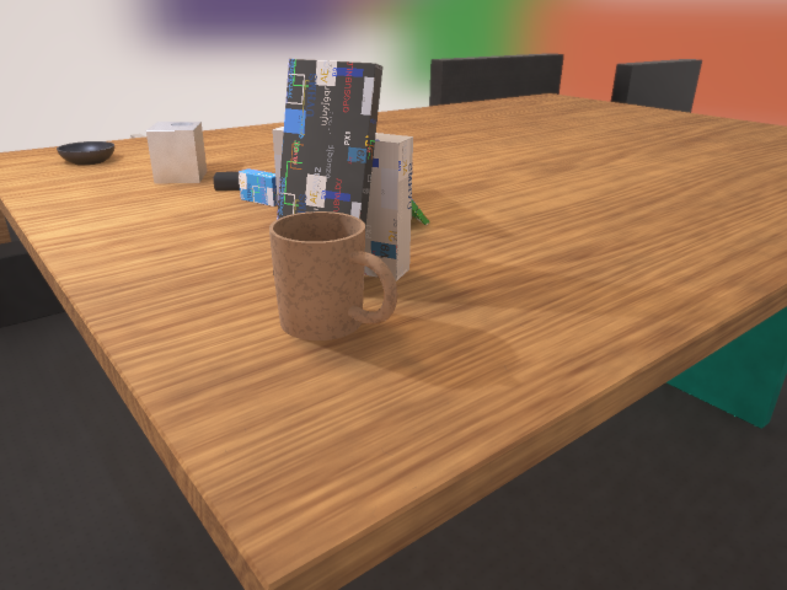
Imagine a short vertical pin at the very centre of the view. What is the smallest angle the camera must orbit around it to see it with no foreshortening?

about 26°

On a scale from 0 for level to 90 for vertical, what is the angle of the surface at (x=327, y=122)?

about 76°

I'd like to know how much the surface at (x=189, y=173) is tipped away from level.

about 90°

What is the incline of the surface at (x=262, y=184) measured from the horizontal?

about 90°

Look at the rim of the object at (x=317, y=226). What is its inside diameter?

about 6.8 centimeters

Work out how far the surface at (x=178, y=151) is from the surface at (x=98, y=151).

about 18.6 centimeters

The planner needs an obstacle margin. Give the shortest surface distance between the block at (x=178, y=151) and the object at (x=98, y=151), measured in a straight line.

about 11.1 centimeters

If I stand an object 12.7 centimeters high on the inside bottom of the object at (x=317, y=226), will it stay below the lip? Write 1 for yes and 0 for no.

0

